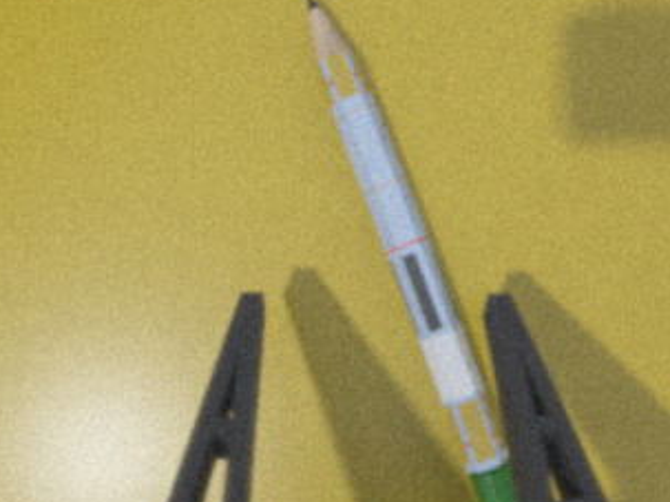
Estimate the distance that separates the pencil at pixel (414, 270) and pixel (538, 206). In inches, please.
1.2 inches.
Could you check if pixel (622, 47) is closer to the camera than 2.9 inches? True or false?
False.
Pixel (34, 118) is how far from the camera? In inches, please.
5.5 inches.
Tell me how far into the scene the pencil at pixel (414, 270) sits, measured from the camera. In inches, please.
5.0 inches.
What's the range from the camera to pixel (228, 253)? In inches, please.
5.4 inches.
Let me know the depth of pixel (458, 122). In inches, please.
5.3 inches.
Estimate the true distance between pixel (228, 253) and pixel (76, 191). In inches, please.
1.4 inches.
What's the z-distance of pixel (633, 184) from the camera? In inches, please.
5.2 inches.
